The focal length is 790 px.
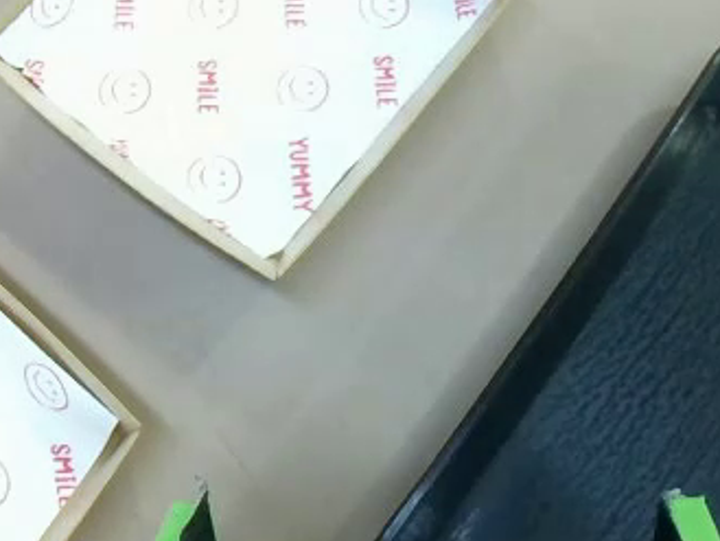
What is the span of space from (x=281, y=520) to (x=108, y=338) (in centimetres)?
7.9

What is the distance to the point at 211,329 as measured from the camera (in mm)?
249

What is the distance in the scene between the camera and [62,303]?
248 millimetres

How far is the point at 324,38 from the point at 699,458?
19.3 cm

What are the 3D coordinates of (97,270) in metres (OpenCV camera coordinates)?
(-0.086, 0.000, 0.251)

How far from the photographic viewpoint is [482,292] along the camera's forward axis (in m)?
0.26

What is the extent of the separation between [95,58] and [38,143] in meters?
0.04

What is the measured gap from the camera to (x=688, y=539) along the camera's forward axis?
0.11 meters

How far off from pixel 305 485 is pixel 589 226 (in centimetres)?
12.8

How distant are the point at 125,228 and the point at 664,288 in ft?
0.59

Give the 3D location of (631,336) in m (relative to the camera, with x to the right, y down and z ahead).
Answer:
(0.090, 0.022, 0.252)

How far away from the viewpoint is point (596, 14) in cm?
28.0

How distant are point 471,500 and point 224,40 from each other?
0.17 meters

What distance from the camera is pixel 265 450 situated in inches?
9.57

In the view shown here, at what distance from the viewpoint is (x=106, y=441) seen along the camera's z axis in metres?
0.23

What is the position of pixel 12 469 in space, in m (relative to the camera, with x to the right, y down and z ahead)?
(-0.110, 0.061, 0.228)

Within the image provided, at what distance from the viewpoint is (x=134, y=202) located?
0.839 ft

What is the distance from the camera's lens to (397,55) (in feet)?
0.89
